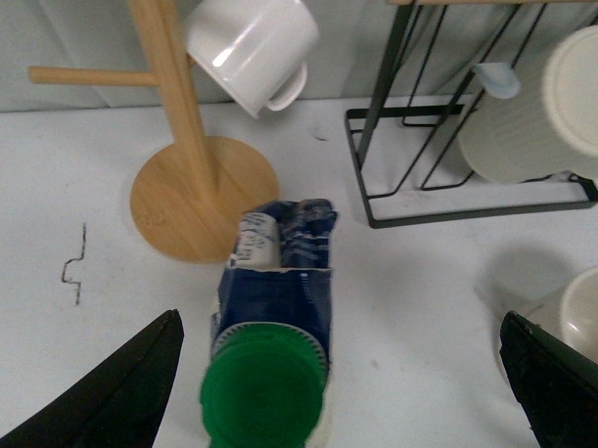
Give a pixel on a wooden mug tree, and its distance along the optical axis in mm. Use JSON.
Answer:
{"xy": [195, 187], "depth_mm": 307}

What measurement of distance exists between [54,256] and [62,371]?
9.2 centimetres

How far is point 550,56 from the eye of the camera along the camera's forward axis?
0.215 metres

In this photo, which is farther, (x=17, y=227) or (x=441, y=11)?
(x=17, y=227)

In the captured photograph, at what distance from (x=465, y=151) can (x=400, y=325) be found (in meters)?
0.142

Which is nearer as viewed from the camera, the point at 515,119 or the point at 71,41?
the point at 515,119

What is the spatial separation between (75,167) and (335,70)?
0.251 metres

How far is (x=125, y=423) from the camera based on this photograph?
0.073m

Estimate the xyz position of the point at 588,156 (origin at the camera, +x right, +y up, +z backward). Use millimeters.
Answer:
(158, 37, -212)

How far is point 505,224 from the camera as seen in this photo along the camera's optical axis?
1.158 ft

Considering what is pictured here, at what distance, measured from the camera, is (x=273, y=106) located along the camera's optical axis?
0.919 ft

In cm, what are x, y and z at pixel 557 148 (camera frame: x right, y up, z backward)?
(14.6, 4.3, -21.9)

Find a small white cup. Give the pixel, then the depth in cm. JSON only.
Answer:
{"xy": [254, 45], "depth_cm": 21.9}

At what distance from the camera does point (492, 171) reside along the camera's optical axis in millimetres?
286

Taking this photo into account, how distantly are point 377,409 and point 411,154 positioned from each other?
0.755 feet

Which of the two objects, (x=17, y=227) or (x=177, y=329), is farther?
(x=17, y=227)

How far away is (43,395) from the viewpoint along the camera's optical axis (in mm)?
265

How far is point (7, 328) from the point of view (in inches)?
11.20

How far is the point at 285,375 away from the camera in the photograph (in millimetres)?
90
